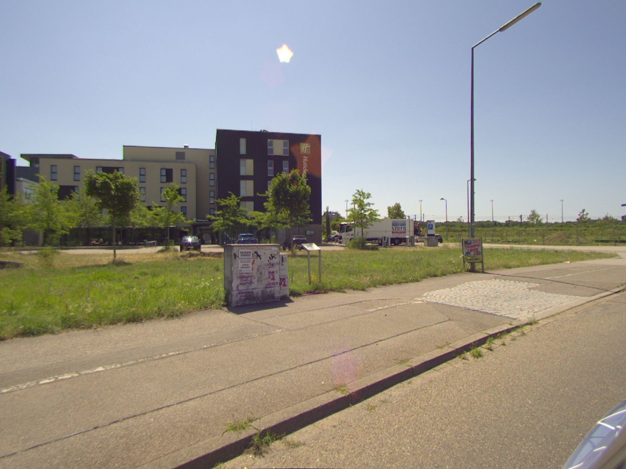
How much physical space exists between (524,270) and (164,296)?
1279 centimetres

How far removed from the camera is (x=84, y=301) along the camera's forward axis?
285 inches

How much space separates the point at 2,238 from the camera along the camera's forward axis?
6122cm

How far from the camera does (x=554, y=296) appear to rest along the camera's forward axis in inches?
363

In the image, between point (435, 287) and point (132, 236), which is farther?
point (132, 236)

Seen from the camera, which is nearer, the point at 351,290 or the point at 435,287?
the point at 351,290

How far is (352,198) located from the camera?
4068 centimetres

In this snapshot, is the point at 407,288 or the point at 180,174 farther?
the point at 180,174

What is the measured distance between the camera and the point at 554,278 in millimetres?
11986

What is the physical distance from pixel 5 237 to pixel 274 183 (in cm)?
5847

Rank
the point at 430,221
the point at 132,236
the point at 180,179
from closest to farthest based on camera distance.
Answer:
1. the point at 430,221
2. the point at 132,236
3. the point at 180,179

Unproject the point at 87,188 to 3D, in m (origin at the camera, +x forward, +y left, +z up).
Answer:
(19.03, 11.35, 2.23)

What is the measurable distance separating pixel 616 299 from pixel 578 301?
1.12 m

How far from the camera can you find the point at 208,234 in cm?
6112

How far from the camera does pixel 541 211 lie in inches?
3009

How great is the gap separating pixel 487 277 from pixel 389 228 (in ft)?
124

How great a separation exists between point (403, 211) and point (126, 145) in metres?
46.2

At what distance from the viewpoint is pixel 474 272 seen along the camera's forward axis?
1369cm

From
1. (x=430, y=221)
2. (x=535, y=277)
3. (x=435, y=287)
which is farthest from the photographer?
(x=430, y=221)

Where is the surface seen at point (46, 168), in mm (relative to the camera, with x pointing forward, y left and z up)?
(57657, 40733, 9774)

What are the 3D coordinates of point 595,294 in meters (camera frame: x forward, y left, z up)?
(9.58, -6.74, -1.37)

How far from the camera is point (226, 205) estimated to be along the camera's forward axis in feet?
181

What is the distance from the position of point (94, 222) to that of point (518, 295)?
56.7m
